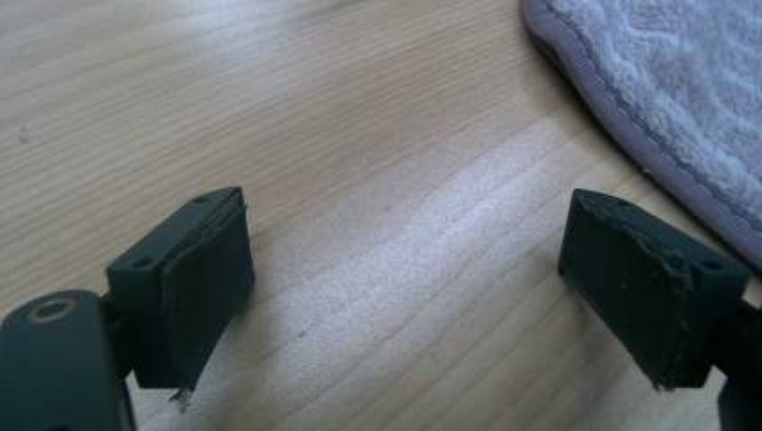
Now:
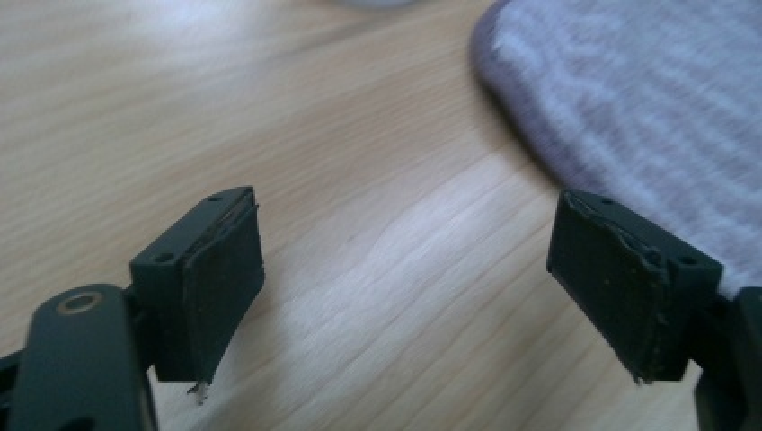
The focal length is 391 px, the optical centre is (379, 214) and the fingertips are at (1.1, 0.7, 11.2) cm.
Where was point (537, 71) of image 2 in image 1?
[600, 22]
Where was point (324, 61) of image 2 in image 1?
[360, 20]
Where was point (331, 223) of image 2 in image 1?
[365, 191]
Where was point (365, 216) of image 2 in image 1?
[403, 184]
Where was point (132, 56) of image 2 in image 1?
[160, 15]
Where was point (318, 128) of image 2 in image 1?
[353, 90]
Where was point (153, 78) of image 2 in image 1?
[181, 37]
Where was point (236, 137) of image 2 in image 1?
[265, 99]
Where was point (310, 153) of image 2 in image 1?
[343, 117]
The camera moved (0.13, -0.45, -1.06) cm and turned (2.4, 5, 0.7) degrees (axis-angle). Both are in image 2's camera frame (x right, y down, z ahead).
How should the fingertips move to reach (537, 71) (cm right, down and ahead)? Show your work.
In image 1: (600, 22)
Lens distortion: small
With the camera's turn undone = (600, 22) rotated by (-2.4, -5, -0.7) degrees = (551, 47)
Shift in y = 47 - 71 = -24 px
Pixels from centre = 47 - 214 = -167 px
Depth = (focal length * move down - pixels from centre * move ahead) / shift = (391 * (-0.45) - (-167) * (-1.06)) / (-24) = (-175.95 - 177.02) / (-24) = -352.97 / (-24) = 14.7 cm
Right of the camera = (x - centre x) * depth / focal length = (537 - 379) * 14.7 / 391 = 5.9 cm
Down from the camera = (y - centre y) * depth / focal length = (71 - 214) * 14.7 / 391 = -5.4 cm
Offset = (right, down, depth) - fingertips = (5.9, -5.4, 14.7) - (1.1, 0.7, 11.2) = (4.8, -6.1, 3.5) cm
If I closed now, would that point be between the fingertips? no
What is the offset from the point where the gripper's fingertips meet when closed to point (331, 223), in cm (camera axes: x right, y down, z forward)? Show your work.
In image 1: (365, 191)
Lens distortion: small
With the camera's turn undone = (365, 191) rotated by (-2.4, -5, -0.7) degrees = (331, 208)
Shift in y = 208 - 223 = -15 px
Pixels from centre = 208 - 214 = -6 px
Depth = (focal length * move down - pixels from centre * move ahead) / shift = (391 * (-0.45) - (-6) * (-1.06)) / (-15) = (-175.95 - 6.36) / (-15) = -182.31 / (-15) = 12.2 cm
Right of the camera = (x - centre x) * depth / focal length = (331 - 379) * 12.2 / 391 = -1.5 cm
Down from the camera = (y - centre y) * depth / focal length = (223 - 214) * 12.2 / 391 = 0.3 cm
Offset = (right, down, depth) - fingertips = (-1.5, 0.3, 12.2) - (1.1, 0.7, 11.2) = (-2.6, -0.4, 1.0) cm
If I closed now, would that point be between the fingertips? maybe
